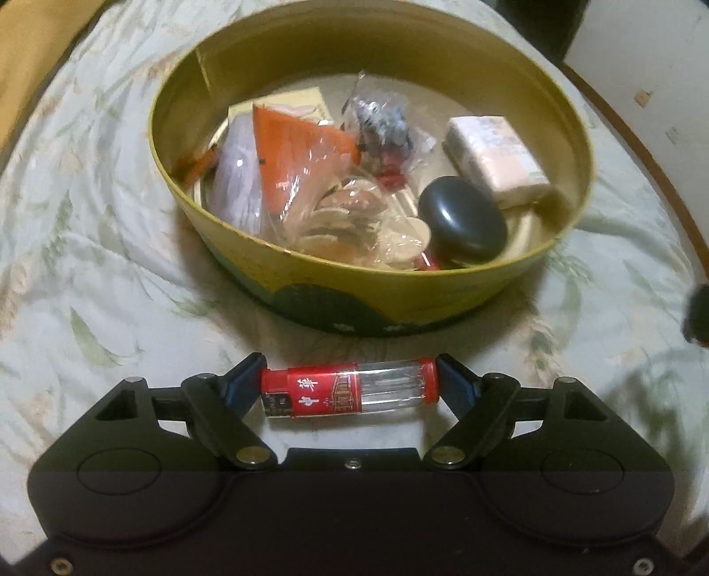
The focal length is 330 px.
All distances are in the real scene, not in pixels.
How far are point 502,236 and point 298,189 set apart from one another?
0.397ft

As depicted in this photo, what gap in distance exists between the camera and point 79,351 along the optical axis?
0.494 feet

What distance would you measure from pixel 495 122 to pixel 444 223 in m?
0.115

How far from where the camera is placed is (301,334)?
0.179 metres

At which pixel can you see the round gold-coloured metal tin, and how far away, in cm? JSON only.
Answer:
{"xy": [399, 284], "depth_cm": 11.6}

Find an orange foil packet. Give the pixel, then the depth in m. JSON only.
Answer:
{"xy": [301, 155], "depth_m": 0.139}

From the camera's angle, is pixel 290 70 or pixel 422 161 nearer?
pixel 422 161

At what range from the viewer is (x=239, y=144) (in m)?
0.145

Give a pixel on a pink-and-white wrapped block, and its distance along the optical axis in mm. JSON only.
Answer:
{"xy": [496, 160], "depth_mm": 199}

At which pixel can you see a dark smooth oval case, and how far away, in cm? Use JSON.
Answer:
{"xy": [463, 226], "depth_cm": 17.4}

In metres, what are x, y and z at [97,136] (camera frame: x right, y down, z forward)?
(-0.224, -0.125, 0.203)

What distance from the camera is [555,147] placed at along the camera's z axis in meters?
0.196

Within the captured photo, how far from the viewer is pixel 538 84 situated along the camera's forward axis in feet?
0.634

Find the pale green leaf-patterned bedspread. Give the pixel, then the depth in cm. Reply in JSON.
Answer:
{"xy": [89, 244], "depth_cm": 17.4}

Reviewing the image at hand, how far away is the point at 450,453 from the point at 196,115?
0.250m

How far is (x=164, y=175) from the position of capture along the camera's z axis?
0.391 ft

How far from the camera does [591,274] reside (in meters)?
0.201

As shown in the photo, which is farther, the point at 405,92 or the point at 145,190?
the point at 405,92

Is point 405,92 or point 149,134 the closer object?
point 149,134

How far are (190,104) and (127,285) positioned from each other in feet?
0.429

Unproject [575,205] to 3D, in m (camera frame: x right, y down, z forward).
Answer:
(0.126, -0.042, 0.153)

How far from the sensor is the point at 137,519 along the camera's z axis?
1.35 inches
